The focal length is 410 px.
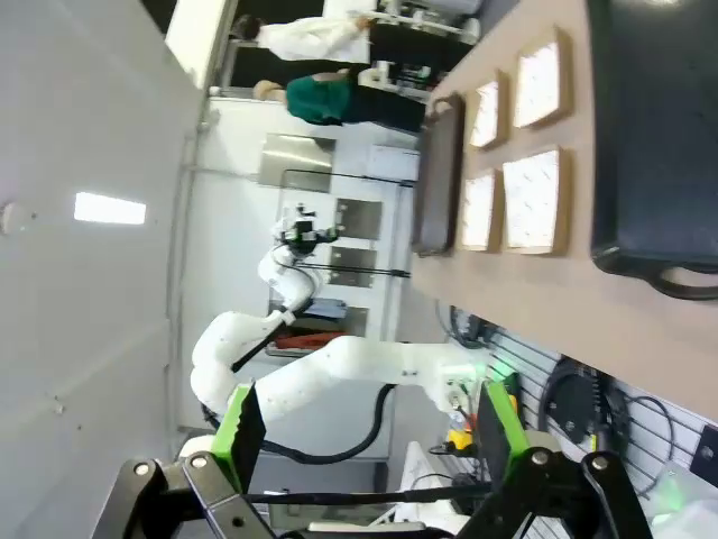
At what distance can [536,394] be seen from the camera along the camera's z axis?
0.737 metres

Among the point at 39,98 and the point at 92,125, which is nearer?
the point at 39,98

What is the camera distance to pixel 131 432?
283.7 centimetres

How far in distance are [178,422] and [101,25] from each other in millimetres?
3997

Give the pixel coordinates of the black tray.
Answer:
(661, 122)

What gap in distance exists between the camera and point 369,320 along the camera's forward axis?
14.471 ft

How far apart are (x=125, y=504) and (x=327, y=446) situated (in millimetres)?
4697

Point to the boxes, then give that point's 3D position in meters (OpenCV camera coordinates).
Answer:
(509, 146), at (0.260, -0.227, 0.649)

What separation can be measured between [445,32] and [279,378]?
300.3 cm

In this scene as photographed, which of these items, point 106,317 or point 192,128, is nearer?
point 106,317

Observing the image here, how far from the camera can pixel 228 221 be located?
162.31 inches

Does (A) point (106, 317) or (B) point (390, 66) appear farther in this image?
(B) point (390, 66)

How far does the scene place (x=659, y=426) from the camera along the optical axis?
416 mm

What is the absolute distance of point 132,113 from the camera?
2.411 meters

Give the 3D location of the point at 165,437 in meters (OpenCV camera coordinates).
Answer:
(-2.036, 1.672, 3.714)

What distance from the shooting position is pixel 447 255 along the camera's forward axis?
91.9cm

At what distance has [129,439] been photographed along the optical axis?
2777 mm

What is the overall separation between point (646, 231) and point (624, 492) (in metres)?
0.353

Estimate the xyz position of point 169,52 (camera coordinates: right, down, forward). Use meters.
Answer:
(-1.570, -1.867, 2.755)
